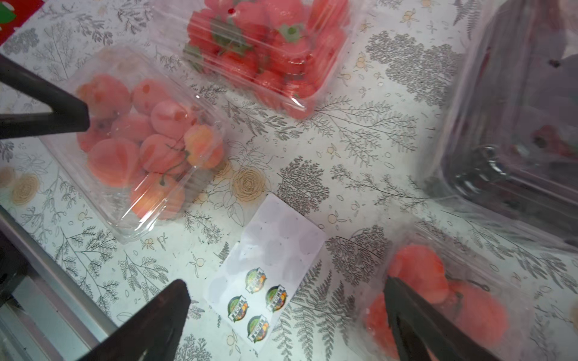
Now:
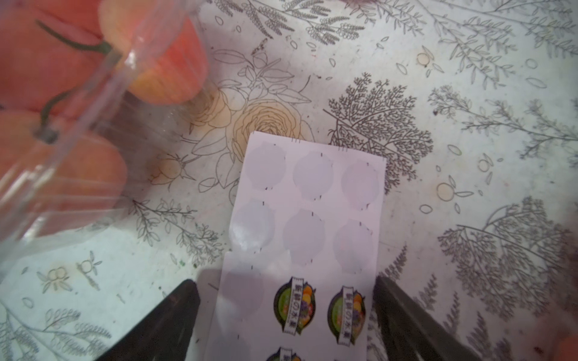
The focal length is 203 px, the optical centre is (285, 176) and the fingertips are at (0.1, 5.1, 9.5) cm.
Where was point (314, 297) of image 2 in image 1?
[264, 281]
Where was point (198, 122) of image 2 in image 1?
[217, 175]
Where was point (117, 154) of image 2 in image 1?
[183, 190]
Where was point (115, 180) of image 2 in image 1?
[180, 200]
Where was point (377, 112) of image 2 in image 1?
[303, 176]
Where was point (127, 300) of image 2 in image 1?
[177, 257]
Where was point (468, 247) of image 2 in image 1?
[340, 248]
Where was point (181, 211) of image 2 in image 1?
[205, 217]
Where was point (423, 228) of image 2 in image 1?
[318, 236]
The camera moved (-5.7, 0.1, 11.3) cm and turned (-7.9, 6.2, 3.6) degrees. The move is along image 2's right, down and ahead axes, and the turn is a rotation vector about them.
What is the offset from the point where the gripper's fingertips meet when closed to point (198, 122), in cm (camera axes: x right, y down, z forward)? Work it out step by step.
Match in image 1: (217, 175)
Lens distortion: small
Corrected for the turn = (217, 175) rotated by (7.9, -6.2, -3.6) degrees = (190, 151)
Shift in y = 151 - 122 = 29 px
Pixels from centre = 151 - 176 = -25 px
Depth = (focal length * move down - pixels from centre * move ahead) / shift = (203 * 0.1 - (-25) * 11.3) / 29 = (20.3 - (-282.5)) / 29 = 302.8 / 29 = 10.4 cm
Right of the camera ~ -4.4 cm
Down from the camera ~ -2.6 cm
From the fingertips = (right, down, depth) - fingertips = (-4.4, -2.6, 10.4) - (0.1, 5.1, 9.5) = (-4.5, -7.7, 0.9) cm
Between the fingers? no
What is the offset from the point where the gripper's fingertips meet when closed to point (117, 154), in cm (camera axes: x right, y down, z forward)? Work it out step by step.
Match in image 1: (183, 190)
Lens distortion: small
Corrected for the turn = (183, 190) rotated by (7.9, -6.2, -3.6) degrees = (154, 169)
Shift in x = 154 - 117 = 37 px
Pixels from centre = 154 - 285 = -131 px
Depth = (focal length * move right - pixels from centre * move ahead) / shift = (203 * (-5.7) - (-131) * 11.3) / 37 = (-1157.1 - (-1480.3)) / 37 = 323.2 / 37 = 8.7 cm
Right of the camera = (x - centre x) * depth / focal length = (117 - 285) * 8.7 / 203 = -7.2 cm
Down from the camera = (y - centre y) * depth / focal length = (154 - 176) * 8.7 / 203 = -0.9 cm
From the fingertips = (right, down, depth) - fingertips = (-7.2, -0.9, 8.7) - (0.1, 5.1, 9.5) = (-7.3, -6.0, -0.8) cm
Between the fingers? no
